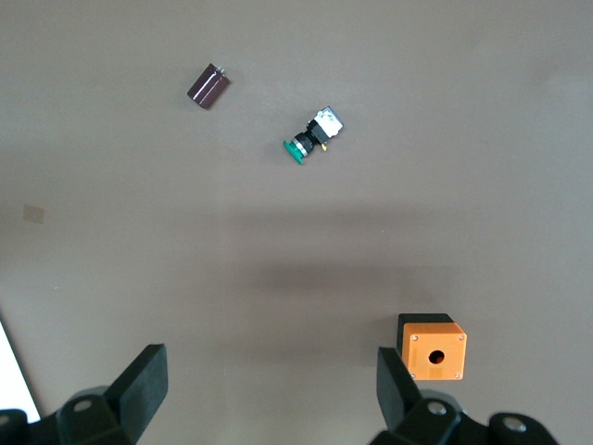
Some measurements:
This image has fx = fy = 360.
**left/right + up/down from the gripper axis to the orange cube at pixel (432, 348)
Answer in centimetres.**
right 19.8 cm, down 14.9 cm

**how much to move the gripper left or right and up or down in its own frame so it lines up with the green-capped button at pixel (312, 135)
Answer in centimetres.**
right 3.2 cm, up 13.9 cm

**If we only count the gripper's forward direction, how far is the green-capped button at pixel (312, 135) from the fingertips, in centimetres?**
roughly 32.8 cm

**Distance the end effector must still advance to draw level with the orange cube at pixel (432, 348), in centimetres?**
roughly 31.2 cm

